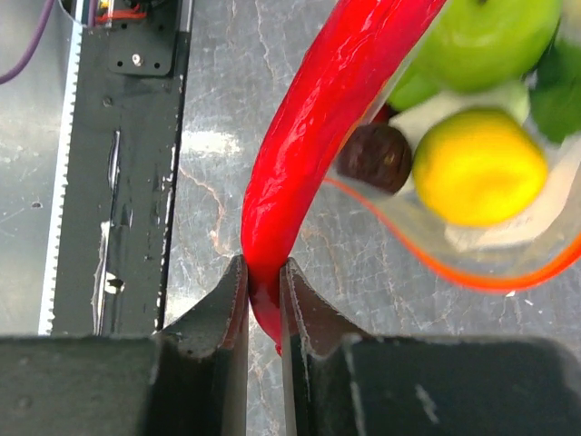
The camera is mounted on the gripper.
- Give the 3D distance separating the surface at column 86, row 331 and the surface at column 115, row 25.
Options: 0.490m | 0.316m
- 0.316m
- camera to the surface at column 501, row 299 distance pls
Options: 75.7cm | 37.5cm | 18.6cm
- 37.5cm
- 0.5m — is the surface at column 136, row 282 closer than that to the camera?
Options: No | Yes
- Yes
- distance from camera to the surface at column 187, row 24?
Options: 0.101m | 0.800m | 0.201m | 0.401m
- 0.401m
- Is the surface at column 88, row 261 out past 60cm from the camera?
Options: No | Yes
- No
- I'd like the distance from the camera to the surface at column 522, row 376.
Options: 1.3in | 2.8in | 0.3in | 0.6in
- 1.3in
